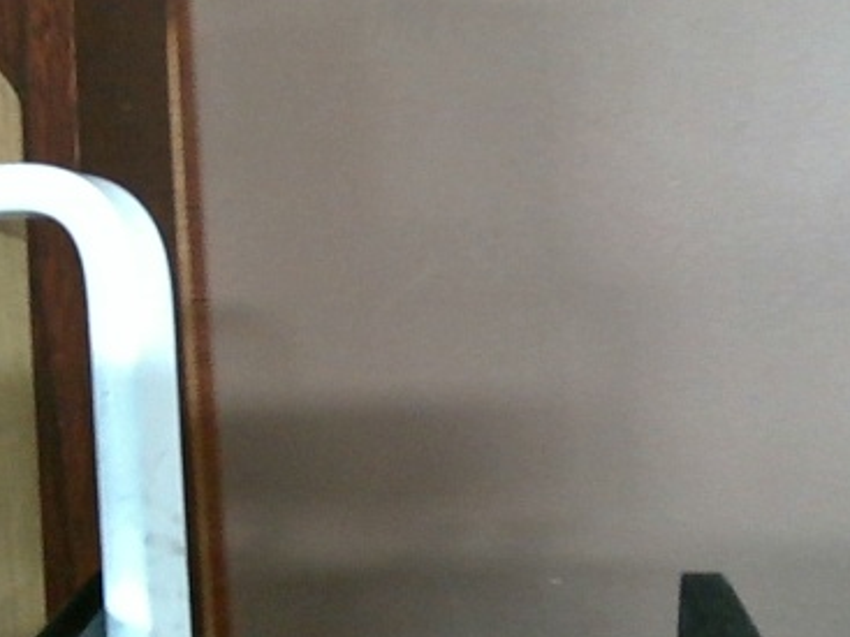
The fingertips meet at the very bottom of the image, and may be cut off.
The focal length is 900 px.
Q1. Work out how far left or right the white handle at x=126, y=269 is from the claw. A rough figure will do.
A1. 4cm left

